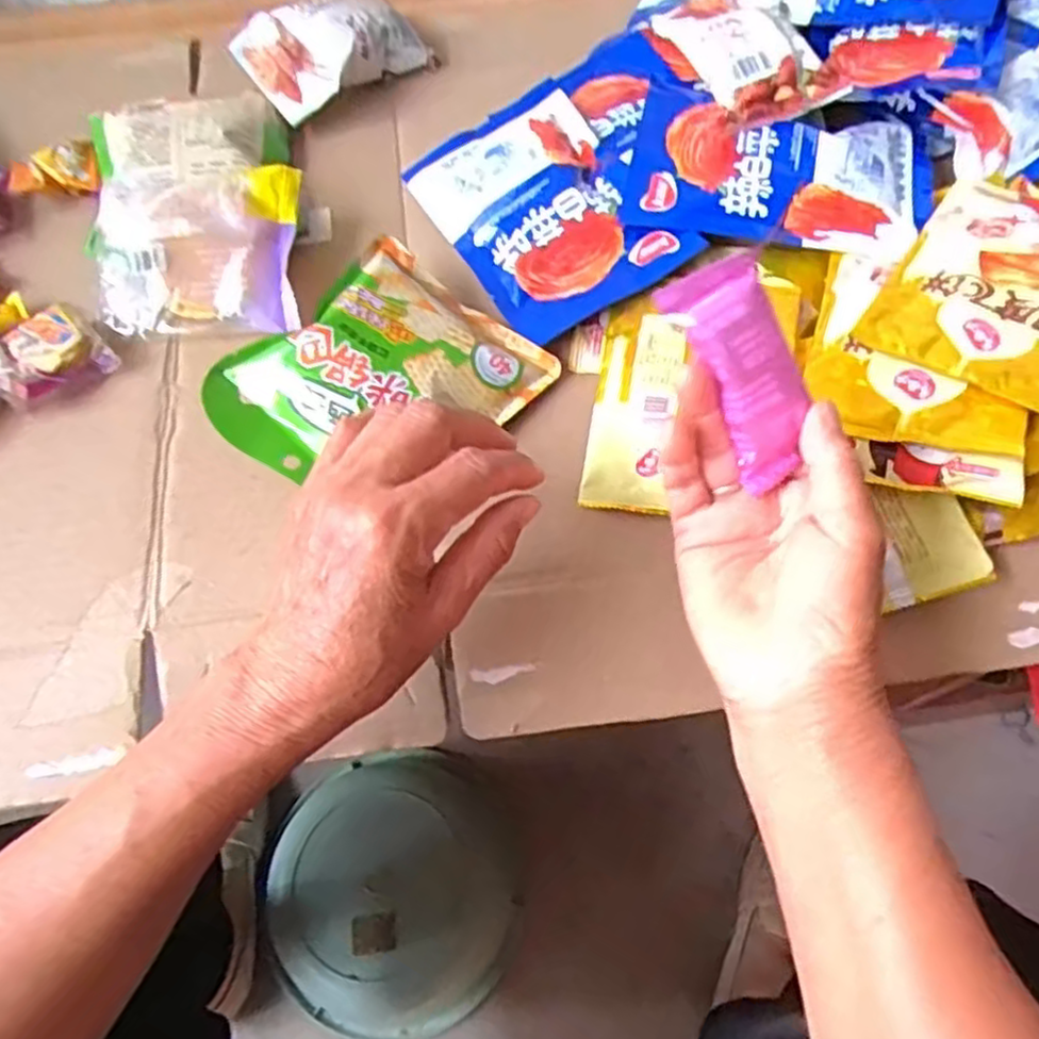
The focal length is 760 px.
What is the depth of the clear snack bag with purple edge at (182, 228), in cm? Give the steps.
Edge pixels: (195, 99), (195, 333)
True span ≈ 14.3 cm
Apparent span = 333 - 99 = 234 px
Depth = focal length × true span / apparent span = 760 × 14.3 / 234 = 46.4 cm
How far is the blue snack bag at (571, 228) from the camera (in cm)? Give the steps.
Edge pixels: (490, 116), (628, 298)
True span ≈ 13.9 cm
Apparent span = √((628 - 490)² + (298 - 116)²) = 228 px
Depth = focal length × true span / apparent span = 760 × 13.9 / 228 = 46.3 cm
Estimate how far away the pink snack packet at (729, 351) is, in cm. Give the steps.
Edge pixels: (695, 268), (795, 473)
True span ≈ 9.1 cm
Apparent span = √((795 - 695)² + (473 - 268)²) = 228 px
Depth = focal length × true span / apparent span = 760 × 9.1 / 228 = 30.3 cm
